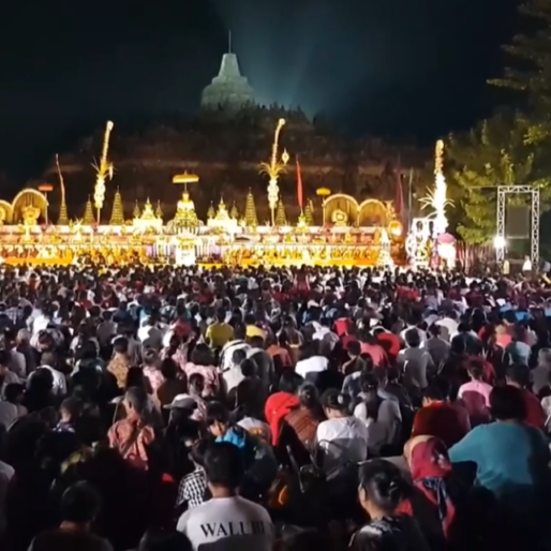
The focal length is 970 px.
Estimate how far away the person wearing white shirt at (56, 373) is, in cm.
829.7
